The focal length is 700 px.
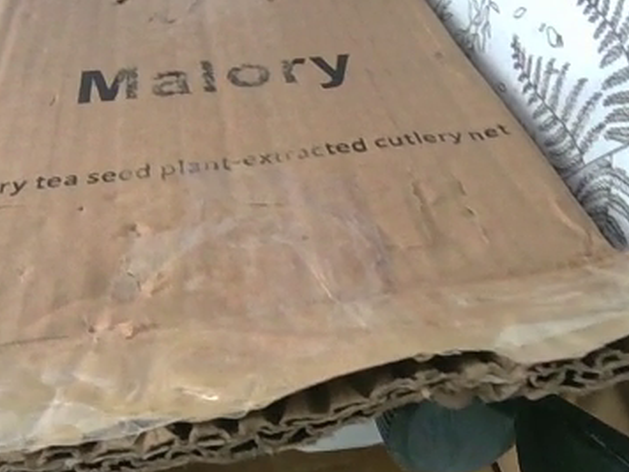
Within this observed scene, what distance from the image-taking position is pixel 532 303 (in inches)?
4.96

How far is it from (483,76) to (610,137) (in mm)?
65

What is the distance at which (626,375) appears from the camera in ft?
0.345

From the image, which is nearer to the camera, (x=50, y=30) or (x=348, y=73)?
(x=348, y=73)

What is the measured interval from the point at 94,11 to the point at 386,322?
198mm

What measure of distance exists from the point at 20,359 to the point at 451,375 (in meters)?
0.080

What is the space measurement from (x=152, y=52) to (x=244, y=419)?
6.69 inches

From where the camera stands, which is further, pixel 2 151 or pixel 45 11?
pixel 45 11

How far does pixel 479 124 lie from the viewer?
199mm

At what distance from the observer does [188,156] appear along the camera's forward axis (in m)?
0.189

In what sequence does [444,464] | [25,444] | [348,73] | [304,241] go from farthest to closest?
[348,73]
[304,241]
[444,464]
[25,444]

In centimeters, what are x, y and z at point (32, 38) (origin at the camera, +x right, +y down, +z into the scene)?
(-9.8, -6.8, 25.1)

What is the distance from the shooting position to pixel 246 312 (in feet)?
0.460

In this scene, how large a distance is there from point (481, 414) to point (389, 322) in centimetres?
3.2

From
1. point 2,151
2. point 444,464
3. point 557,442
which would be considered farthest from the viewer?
point 2,151

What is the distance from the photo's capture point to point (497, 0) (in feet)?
0.749

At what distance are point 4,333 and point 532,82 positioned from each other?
156 millimetres

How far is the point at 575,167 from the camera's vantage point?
18.5 centimetres

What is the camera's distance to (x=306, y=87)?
21.7cm

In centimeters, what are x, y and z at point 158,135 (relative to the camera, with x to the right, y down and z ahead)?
(-4.3, -2.7, 19.8)

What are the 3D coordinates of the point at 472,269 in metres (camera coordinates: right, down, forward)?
(0.035, 0.008, 0.151)

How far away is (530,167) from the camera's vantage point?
0.597 feet

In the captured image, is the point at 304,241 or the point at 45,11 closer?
the point at 304,241
